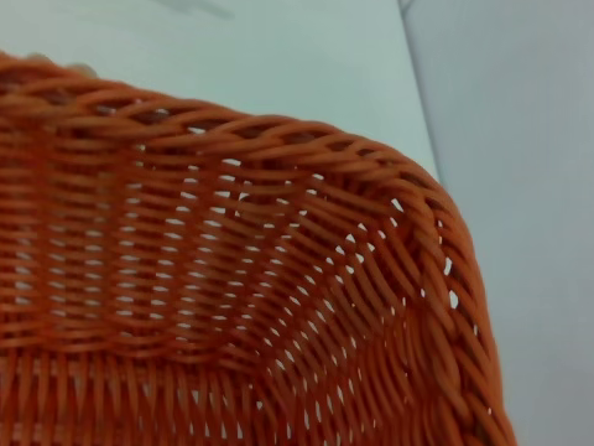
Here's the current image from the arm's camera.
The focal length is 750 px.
what depth is the surface at 370,20 at
Use centimeters.

51.8 cm.

Which one is less deep in the scene, the surface at 543,76 or the surface at 387,122?

The surface at 543,76.

Guess how far the surface at 365,78 is from the lens. Use centimeters.

46.9 cm.

Estimate the true distance between the surface at 465,68 and the surface at 365,78. Use centimeters.

6.1 cm.

Where along the depth axis is the surface at 484,43, counting from the camera? Use centimeters.

44.0 cm.

If you measured straight from the surface at 484,43 to the surface at 387,122 with a ruler, what would you get? Use centimeters.

7.0 cm.

